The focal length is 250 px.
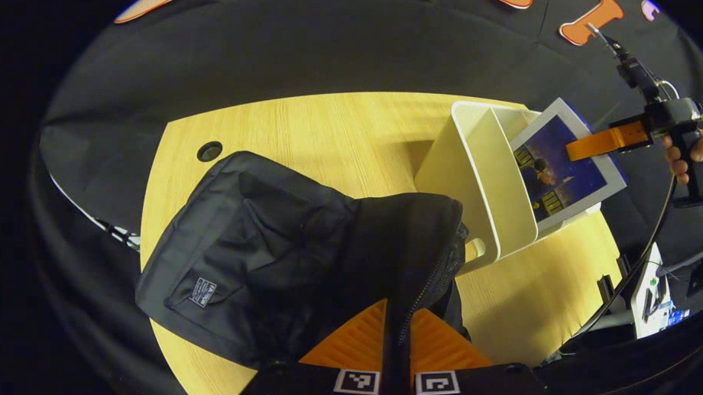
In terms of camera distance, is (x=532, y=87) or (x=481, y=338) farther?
(x=532, y=87)

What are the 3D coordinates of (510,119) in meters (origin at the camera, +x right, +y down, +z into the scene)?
(0.272, -0.163, 0.346)

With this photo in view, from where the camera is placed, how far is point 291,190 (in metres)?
0.344

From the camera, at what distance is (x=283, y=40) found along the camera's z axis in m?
0.357

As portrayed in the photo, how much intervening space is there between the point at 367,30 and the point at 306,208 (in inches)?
15.27

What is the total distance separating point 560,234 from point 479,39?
57.6 cm

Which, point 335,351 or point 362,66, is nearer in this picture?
point 335,351

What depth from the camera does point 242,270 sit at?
0.303 meters

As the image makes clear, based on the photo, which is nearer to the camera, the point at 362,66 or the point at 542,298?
the point at 542,298

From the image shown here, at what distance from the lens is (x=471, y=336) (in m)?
0.312

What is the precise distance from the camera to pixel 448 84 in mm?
570

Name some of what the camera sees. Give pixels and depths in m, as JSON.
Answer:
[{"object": "black schoolbag", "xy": [270, 258], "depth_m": 0.322}, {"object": "bookshelf", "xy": [477, 182], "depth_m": 0.269}]

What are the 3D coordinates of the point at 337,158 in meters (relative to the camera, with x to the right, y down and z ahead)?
(-0.029, -0.086, 0.472)

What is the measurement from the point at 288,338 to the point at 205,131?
0.502 metres

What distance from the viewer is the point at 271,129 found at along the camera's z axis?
0.503m

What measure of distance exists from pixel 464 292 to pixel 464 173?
0.233m

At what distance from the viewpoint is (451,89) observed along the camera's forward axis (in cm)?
59.3

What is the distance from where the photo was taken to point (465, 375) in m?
0.054
